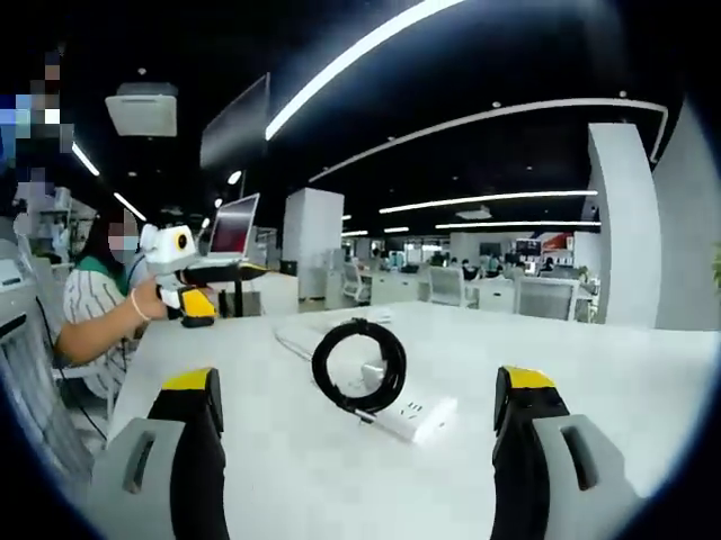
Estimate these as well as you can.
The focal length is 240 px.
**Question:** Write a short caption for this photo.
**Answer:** Gripper view of an office tabletop

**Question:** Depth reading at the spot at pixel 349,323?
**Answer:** ~223 mm

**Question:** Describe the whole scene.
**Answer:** A wide-angle view shows a white table in a large open-plan office, with a coiled cable and a white power strip on it and gripper jaws at the lower edges. On the left, a person in a striped top holds a white, black and yellow device near a laptop. Desks, chairs and other people fill the background under a dark ceiling with bright linear lights.

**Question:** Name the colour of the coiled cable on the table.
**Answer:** Black

